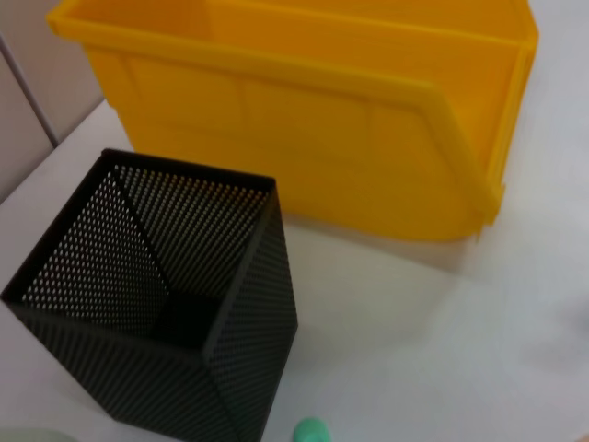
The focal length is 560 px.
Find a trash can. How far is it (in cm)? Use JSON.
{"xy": [304, 121], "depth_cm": 25.6}
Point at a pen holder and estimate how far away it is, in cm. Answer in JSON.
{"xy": [176, 305], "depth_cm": 29.0}
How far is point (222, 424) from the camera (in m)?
0.21
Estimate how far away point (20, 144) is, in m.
0.36
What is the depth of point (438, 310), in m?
0.28
